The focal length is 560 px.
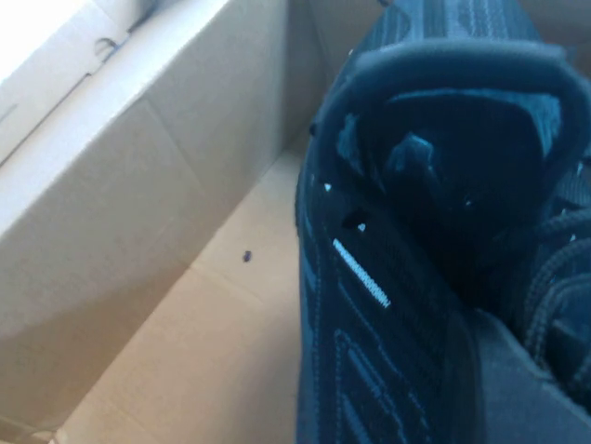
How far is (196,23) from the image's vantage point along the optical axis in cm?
31.7

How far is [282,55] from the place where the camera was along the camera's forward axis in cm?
36.5

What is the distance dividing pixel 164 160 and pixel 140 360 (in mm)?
126

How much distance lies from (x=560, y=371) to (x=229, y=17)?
0.278 metres

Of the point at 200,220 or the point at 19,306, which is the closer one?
the point at 19,306

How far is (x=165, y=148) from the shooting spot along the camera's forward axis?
0.316 metres

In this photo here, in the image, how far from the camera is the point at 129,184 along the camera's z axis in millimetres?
305

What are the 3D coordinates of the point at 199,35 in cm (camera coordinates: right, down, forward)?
(-5.2, -10.0, 30.6)

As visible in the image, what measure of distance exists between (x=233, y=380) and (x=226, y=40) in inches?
7.69

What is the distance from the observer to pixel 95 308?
320 mm

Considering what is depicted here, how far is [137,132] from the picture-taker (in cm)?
29.7

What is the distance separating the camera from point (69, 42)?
17.72 inches

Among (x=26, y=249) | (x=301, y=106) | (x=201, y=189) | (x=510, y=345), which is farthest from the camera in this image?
(x=301, y=106)

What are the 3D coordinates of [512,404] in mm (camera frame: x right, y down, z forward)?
(28, 24, 73)

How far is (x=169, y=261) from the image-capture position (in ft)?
1.162

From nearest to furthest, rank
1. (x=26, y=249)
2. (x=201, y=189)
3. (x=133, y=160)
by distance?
(x=26, y=249) < (x=133, y=160) < (x=201, y=189)

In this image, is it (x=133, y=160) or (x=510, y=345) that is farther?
(x=133, y=160)

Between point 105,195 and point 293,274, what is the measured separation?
0.406ft

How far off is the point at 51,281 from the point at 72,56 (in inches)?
9.34

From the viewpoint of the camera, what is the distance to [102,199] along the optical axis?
29.4 cm

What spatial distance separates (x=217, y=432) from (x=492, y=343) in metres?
0.255

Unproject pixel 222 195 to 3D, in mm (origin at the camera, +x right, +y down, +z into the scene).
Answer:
(-48, -17, 372)

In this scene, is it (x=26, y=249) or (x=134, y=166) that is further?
(x=134, y=166)
